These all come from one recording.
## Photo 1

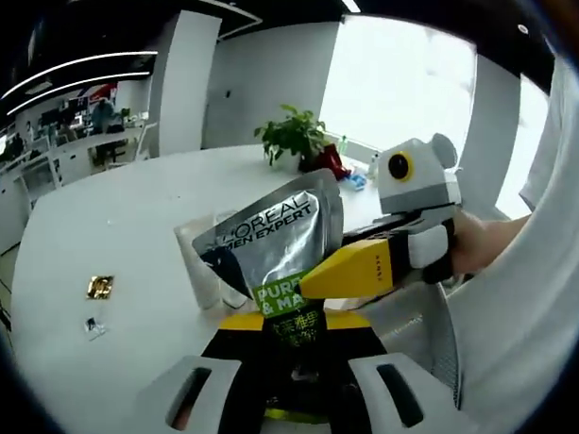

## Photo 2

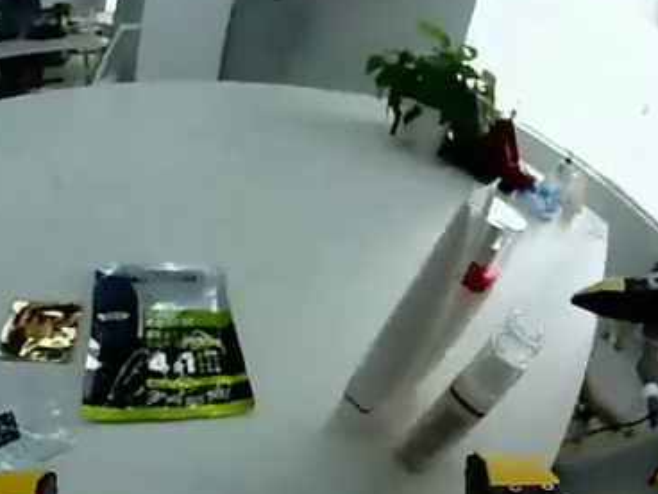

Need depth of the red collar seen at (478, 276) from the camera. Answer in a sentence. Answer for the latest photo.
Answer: The picture puts the red collar seen at (478, 276) at a depth of 0.222 m.
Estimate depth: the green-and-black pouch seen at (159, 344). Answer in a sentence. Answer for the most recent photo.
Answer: The distance from the camera to the green-and-black pouch seen at (159, 344) is 0.253 m.
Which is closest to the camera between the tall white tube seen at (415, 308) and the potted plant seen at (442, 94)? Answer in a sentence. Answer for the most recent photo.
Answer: Weighing the tall white tube seen at (415, 308) against the potted plant seen at (442, 94) for camera distance, the nearer is the tall white tube.
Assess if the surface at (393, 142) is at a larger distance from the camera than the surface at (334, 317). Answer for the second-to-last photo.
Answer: Yes.
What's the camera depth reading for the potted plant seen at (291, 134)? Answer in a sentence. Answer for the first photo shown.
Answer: The camera is separated from the potted plant seen at (291, 134) by 0.906 m.
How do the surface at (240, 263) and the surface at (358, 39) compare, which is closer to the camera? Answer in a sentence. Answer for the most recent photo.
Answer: Measured from the camera, the closer of the surface at (240, 263) and the surface at (358, 39) is the surface at (240, 263).
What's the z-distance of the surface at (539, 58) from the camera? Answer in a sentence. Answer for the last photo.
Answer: The z-distance from the camera to the surface at (539, 58) is 1.895 m.
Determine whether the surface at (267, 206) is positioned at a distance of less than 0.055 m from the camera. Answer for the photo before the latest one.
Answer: No.
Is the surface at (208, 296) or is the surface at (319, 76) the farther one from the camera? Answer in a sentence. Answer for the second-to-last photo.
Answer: Seen from the camera, of the surface at (208, 296) and the surface at (319, 76) the further one is the surface at (319, 76).
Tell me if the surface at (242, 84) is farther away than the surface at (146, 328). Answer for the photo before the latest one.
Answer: Yes.
